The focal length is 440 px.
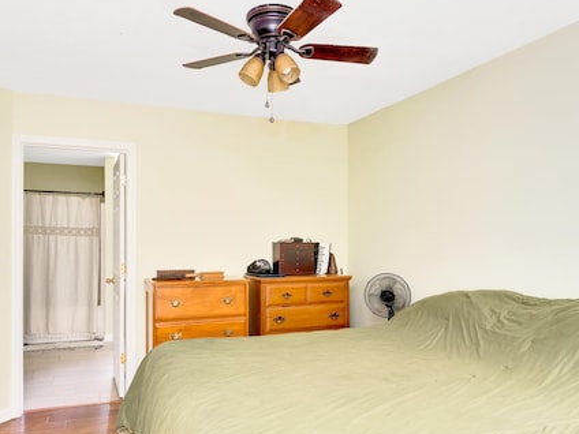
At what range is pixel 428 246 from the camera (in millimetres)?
3195

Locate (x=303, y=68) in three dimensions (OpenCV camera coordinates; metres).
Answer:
(0.09, -0.93, 2.86)

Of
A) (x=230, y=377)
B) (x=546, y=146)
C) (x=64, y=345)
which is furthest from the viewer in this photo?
(x=64, y=345)

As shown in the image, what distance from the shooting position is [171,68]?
9.33ft

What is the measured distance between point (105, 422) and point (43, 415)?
0.52m

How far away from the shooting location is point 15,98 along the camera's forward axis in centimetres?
324

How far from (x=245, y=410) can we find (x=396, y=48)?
209cm

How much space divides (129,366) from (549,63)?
11.2ft

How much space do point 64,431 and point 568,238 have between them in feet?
10.6

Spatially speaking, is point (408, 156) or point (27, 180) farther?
point (27, 180)

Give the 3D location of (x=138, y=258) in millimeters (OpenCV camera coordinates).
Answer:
(-1212, 338, 3506)

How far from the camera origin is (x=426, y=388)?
170 cm

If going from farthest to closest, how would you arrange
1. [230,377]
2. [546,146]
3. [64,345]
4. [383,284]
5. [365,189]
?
[64,345]
[365,189]
[383,284]
[546,146]
[230,377]

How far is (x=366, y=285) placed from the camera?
3.52 metres

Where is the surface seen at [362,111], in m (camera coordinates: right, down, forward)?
(0.61, -0.88, 3.81)

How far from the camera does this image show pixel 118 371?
3.61 metres

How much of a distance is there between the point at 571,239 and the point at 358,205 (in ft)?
6.40

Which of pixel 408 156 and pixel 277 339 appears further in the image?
pixel 408 156

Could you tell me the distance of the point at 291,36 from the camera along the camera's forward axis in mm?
1859

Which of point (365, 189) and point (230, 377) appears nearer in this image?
point (230, 377)

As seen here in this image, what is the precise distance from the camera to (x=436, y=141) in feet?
10.4

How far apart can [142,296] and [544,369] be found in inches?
109

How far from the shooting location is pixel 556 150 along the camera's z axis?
2.38 meters
